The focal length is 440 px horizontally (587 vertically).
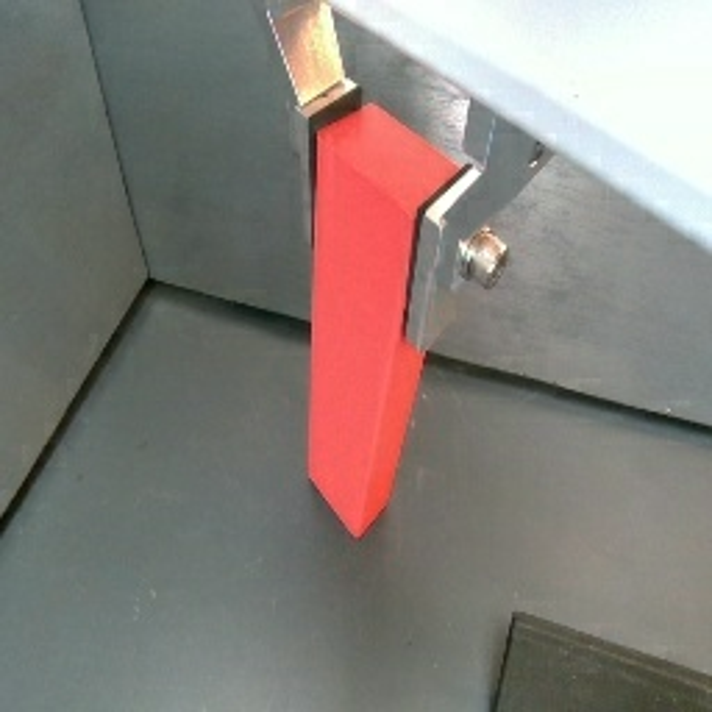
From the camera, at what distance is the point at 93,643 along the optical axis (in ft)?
0.654

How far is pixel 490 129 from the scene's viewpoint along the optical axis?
9.9cm

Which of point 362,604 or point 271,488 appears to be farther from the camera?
point 271,488

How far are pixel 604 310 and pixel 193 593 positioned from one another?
0.842ft

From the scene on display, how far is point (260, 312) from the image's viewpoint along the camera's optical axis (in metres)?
0.307

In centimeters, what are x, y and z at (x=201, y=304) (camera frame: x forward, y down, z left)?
(31.0, -2.9, 10.4)

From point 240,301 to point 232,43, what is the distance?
0.424 feet

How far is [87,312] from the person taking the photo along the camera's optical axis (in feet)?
0.898

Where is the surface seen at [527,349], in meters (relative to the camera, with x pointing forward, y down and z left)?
(0.265, -0.005, -0.110)

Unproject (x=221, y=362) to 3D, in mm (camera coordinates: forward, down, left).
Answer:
(283, 2, 82)

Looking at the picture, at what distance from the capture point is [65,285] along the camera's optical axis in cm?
26.7

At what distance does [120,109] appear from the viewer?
0.308 m

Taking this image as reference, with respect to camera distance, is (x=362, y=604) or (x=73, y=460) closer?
(x=362, y=604)

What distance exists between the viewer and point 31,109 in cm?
27.0

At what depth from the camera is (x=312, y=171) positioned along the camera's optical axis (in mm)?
146

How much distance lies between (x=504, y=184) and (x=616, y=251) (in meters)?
0.185

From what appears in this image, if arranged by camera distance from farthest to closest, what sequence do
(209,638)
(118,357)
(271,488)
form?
(118,357), (271,488), (209,638)

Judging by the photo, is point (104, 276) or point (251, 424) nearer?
point (251, 424)

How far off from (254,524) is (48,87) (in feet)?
0.823

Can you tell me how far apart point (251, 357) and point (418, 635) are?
0.160m

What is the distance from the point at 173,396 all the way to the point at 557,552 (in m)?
0.229

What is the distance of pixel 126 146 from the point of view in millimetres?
309

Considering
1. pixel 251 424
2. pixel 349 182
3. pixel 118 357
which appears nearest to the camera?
pixel 349 182
